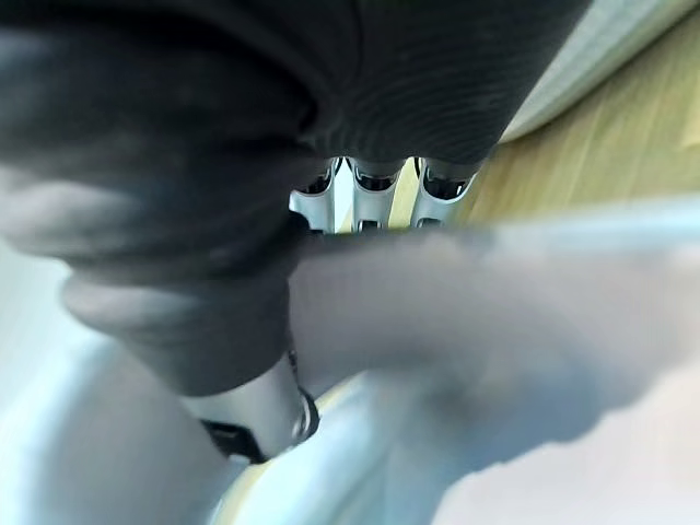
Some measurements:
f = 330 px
Q1. The spot at pixel 688,129 — depth? No need to be exact. Use a full sentence.
A1. The depth at the spot at pixel 688,129 is 10 cm.

Q2. The spot at pixel 605,492 — depth? No need to be exact. Use a full sentence.
A2. The depth at the spot at pixel 605,492 is 10 cm.

Q3. The spot at pixel 579,255 — depth? No need to be exact. Use a full sentence.
A3. The depth at the spot at pixel 579,255 is 11 cm.

Q4. The spot at pixel 557,127 — depth? No need to be exact. Use a full sentence.
A4. The depth at the spot at pixel 557,127 is 15 cm.

Q5. The spot at pixel 124,461 — depth? No need to be exact. Use a full sentence.
A5. The depth at the spot at pixel 124,461 is 7 cm.

Q6. The spot at pixel 611,301 — depth? No need to be exact. Use a full sentence.
A6. The depth at the spot at pixel 611,301 is 11 cm.

Q7. I want to know how far the spot at pixel 469,254 is from the camera. No need to be exact. Use a full sentence.
A7. Relative to the camera, the spot at pixel 469,254 sits at a depth of 10 cm.

Q8. how far is the spot at pixel 557,127 from the spot at pixel 611,301 in real life
No need to be exact. Use a full sentence.
A8. distance from the spot at pixel 611,301 to the spot at pixel 557,127 is roughly 9 cm

